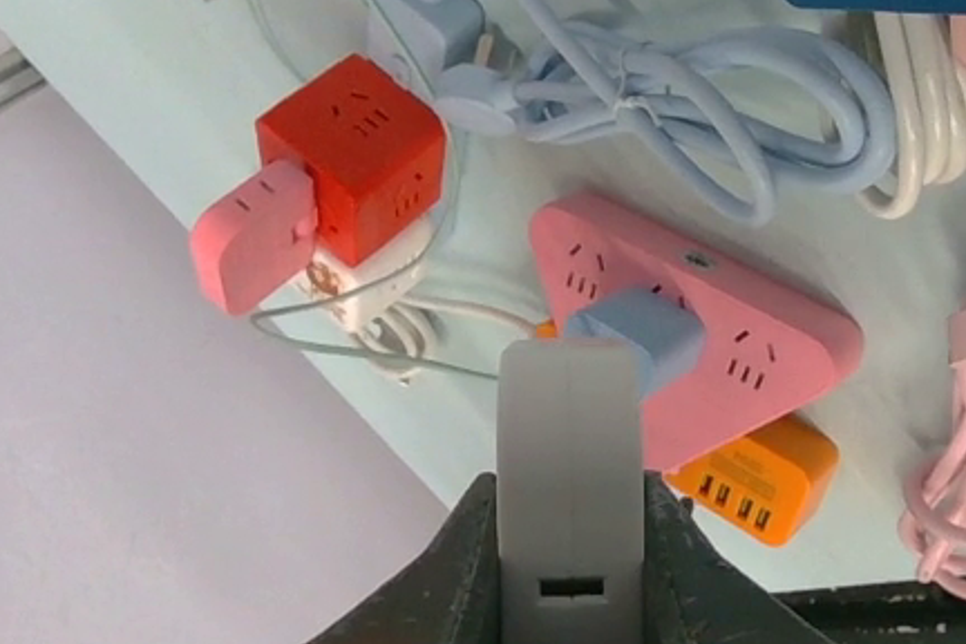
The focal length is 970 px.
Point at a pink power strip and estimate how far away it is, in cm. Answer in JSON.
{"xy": [779, 338], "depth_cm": 37.3}
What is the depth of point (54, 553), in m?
0.812
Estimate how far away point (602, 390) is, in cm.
11.0
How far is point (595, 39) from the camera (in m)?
0.341
